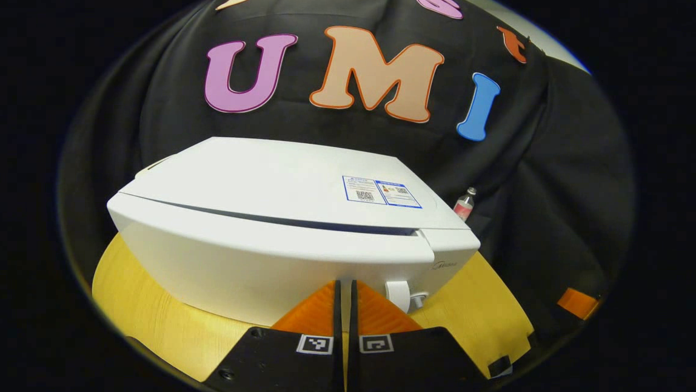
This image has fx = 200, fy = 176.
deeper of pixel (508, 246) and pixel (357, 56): Pixel (508, 246).
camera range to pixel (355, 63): 39.5 cm.
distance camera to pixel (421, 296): 18.3 cm.
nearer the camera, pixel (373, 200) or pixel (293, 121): Pixel (373, 200).
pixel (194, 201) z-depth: 12.0 cm.
